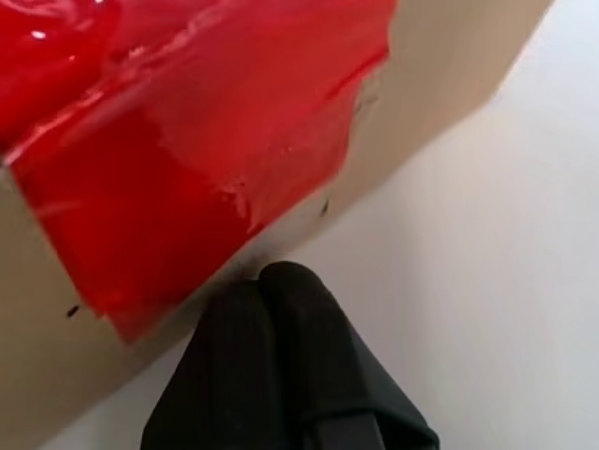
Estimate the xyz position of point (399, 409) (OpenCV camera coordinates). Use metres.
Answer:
(0.011, 0.020, 0.062)

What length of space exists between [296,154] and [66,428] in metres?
0.056

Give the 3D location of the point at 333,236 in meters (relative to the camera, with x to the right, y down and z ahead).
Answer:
(0.006, 0.002, 0.110)

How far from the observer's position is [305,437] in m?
0.060

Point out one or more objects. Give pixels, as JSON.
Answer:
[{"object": "red tape", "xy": [157, 104]}]

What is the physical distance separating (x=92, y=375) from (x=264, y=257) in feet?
0.097

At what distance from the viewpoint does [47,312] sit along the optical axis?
59 mm

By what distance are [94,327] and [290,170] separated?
0.031m

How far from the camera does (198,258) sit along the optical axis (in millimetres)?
74

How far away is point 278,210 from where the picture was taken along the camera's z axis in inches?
3.12

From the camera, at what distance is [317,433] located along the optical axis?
0.060 metres

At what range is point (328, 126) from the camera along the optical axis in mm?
73

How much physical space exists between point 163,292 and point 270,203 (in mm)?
18

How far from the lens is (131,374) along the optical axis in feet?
0.280

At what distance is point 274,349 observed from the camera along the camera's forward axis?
67mm
